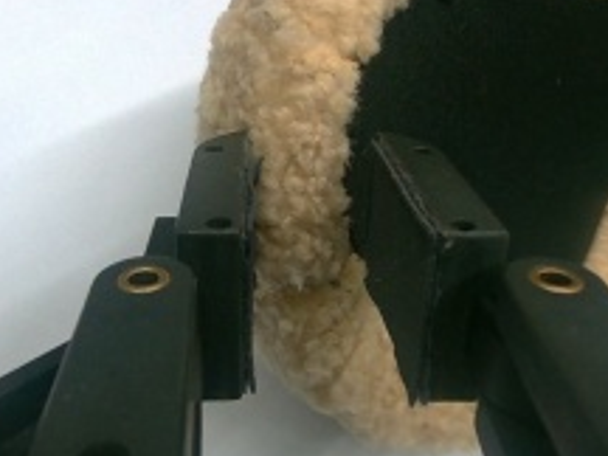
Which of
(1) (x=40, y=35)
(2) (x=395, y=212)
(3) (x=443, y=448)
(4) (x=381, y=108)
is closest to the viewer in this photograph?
(2) (x=395, y=212)

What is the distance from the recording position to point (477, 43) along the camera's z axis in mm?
134

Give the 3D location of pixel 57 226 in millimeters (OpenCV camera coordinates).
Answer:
(-68, 0, 166)

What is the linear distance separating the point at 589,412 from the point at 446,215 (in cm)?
3.4

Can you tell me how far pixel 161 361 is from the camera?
0.206ft

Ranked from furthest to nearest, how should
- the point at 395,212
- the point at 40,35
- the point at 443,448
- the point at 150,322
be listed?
1. the point at 40,35
2. the point at 443,448
3. the point at 395,212
4. the point at 150,322

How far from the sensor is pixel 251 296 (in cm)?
9.1

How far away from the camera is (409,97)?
0.125 metres

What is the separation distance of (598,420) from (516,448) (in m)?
0.019

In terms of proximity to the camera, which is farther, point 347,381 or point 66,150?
point 66,150

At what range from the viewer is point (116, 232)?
0.554ft

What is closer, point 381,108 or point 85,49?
point 381,108

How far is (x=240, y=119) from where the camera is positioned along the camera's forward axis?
0.114 meters

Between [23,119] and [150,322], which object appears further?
[23,119]

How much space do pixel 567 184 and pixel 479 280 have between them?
100 millimetres

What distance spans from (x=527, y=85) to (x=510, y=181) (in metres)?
0.024

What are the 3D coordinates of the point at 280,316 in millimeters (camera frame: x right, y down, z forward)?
(-5, 17, 117)

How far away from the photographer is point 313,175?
0.110m

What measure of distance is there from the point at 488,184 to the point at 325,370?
0.064m

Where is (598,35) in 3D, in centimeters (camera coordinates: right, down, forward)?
(7.4, -4.9, 15.7)

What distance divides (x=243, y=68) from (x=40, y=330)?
0.087 meters

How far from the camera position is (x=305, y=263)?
0.370 feet

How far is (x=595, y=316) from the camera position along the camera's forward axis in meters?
0.071
